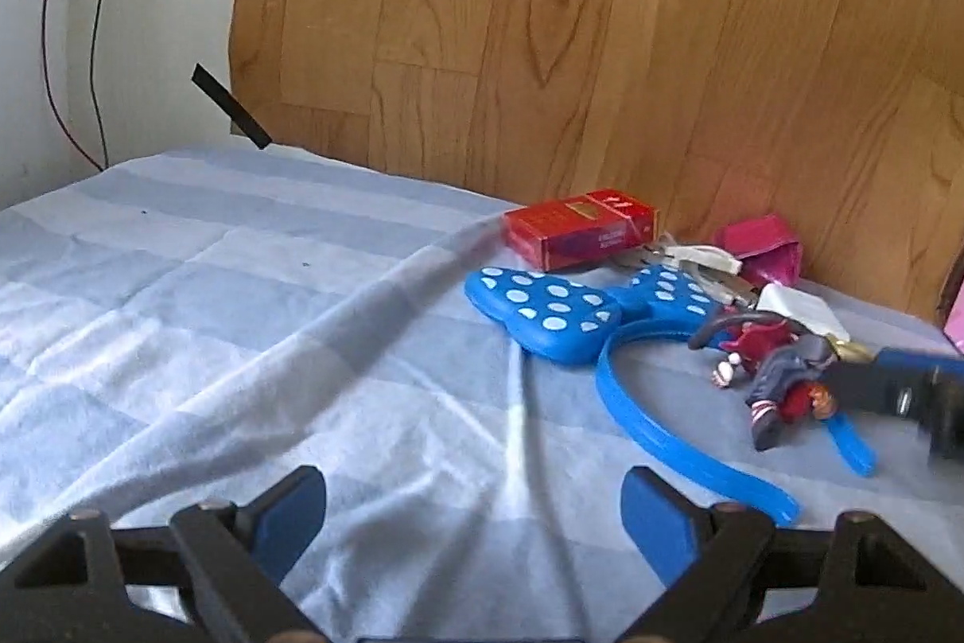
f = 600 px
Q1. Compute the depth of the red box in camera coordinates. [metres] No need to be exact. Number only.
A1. 0.35

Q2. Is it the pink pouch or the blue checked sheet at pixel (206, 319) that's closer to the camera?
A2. blue checked sheet

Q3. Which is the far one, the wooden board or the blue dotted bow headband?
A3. wooden board

